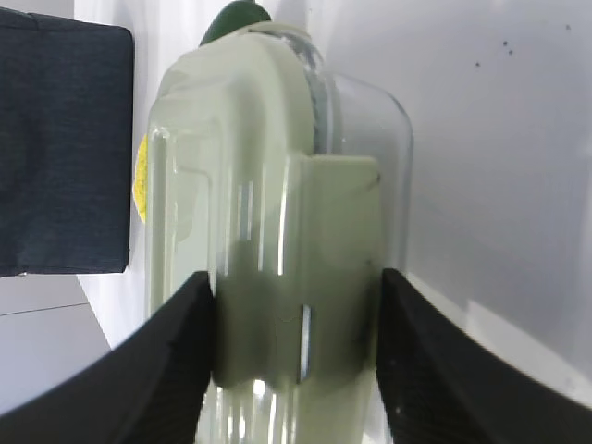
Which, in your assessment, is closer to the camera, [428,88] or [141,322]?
[428,88]

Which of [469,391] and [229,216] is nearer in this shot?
[469,391]

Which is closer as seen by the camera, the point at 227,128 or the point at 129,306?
the point at 227,128

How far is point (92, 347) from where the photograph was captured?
47.46 inches

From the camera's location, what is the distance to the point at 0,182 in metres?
0.368

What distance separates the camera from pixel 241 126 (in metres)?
0.102

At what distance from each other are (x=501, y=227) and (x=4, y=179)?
384 millimetres

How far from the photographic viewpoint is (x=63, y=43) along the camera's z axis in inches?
15.60

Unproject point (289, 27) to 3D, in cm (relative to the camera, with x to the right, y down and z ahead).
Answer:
(-0.4, -7.8, 20.0)

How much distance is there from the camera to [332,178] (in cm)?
9.5

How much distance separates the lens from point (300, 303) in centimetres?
9.8

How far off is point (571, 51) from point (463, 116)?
31 mm

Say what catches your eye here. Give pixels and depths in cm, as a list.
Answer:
- sage-green snap-lock lid (278, 223): 9.6 cm

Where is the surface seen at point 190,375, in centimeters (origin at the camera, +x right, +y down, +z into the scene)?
(-2.3, 3.6, 9.6)

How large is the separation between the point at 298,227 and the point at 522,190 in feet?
0.194

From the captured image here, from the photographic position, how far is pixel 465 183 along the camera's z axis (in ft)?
0.420

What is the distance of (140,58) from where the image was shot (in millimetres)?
407

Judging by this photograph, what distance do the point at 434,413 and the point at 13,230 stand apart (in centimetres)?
40.7
